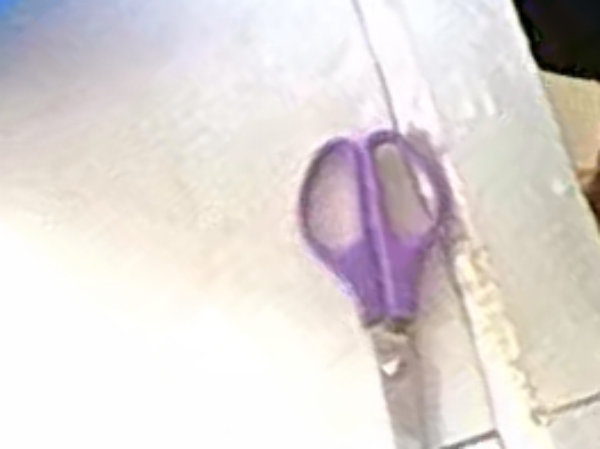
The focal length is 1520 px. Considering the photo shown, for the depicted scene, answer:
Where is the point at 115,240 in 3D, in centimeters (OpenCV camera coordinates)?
(-7.1, 0.6, 59.6)

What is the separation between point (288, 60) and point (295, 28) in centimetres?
1.7

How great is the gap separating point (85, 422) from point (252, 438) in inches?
2.48

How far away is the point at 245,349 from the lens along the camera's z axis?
0.597m

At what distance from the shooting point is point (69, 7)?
25.48 inches

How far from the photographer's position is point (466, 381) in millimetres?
586

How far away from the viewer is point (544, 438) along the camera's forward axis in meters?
0.577

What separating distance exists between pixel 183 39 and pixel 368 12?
0.262 feet

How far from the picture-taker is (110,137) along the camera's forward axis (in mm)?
608

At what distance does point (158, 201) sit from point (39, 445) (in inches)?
4.03

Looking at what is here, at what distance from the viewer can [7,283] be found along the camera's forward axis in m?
0.585

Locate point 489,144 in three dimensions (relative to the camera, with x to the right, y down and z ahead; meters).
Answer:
(0.075, -0.031, 0.595)

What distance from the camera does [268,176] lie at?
606 millimetres

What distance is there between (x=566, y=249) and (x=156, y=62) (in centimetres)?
18.4

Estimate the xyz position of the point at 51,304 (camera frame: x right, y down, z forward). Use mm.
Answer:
(-94, 30, 587)

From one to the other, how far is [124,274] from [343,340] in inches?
3.50

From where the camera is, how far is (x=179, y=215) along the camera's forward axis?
1.975 ft

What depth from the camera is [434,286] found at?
1.940 ft
